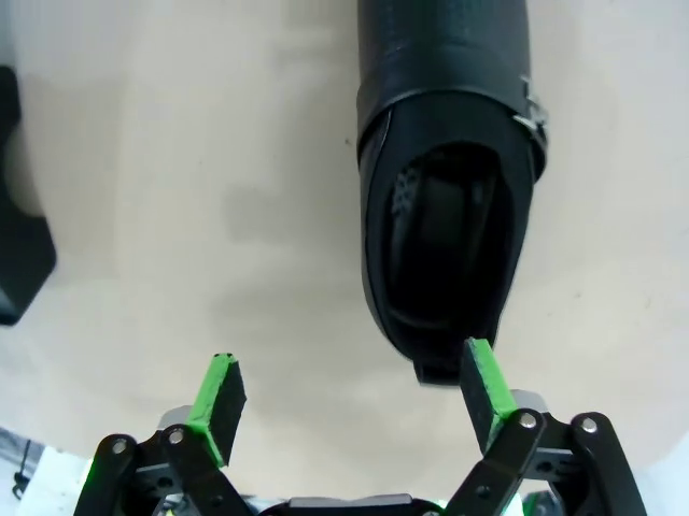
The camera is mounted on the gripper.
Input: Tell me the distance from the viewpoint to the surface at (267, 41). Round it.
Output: Maybe 19cm.
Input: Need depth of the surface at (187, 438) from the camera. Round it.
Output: Around 9cm.
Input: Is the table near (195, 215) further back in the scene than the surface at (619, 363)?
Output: no
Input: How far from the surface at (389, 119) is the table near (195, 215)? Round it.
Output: roughly 16cm
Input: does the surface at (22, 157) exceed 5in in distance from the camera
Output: yes
